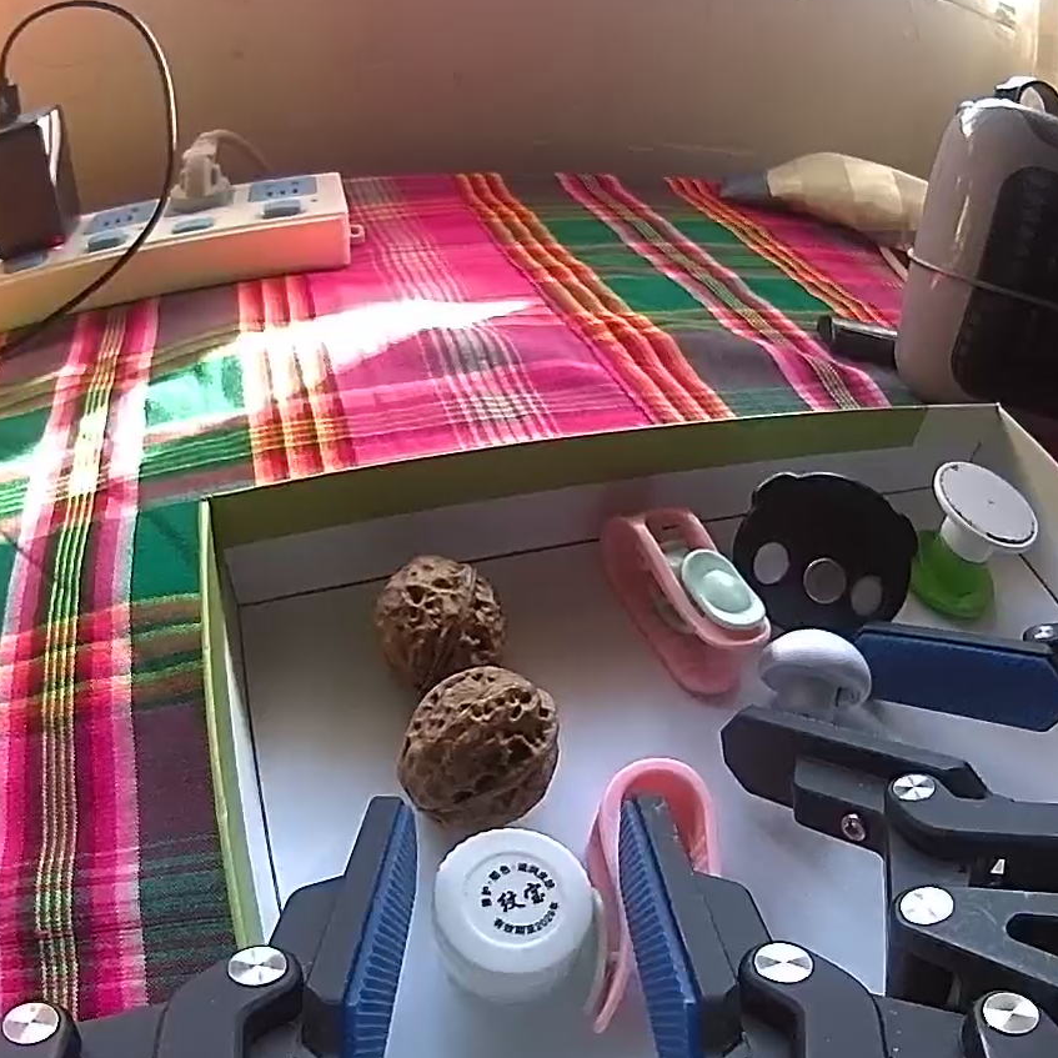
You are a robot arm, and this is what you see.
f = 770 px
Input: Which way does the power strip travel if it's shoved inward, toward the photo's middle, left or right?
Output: right
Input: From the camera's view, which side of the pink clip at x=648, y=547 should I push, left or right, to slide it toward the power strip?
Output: right
